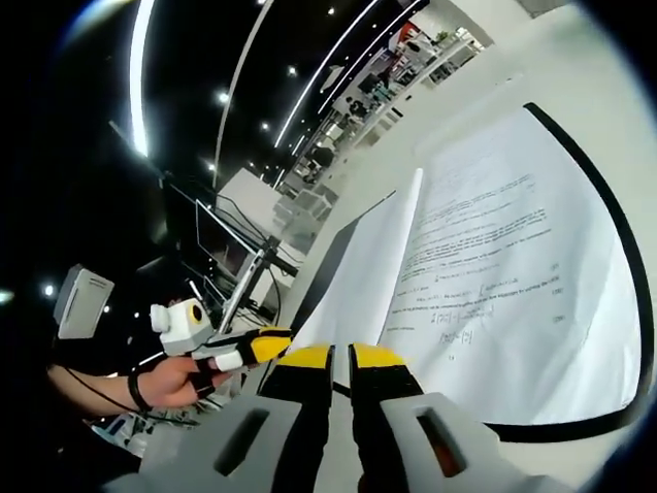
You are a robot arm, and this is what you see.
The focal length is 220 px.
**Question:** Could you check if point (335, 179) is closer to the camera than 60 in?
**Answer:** Nope

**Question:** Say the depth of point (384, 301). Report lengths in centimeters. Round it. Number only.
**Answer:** 20

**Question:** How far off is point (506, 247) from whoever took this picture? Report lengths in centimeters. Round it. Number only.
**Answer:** 10

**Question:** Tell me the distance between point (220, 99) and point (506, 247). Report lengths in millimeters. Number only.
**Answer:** 3732

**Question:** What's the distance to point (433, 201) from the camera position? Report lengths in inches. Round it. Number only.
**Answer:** 8

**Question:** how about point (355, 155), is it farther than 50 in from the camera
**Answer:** Yep

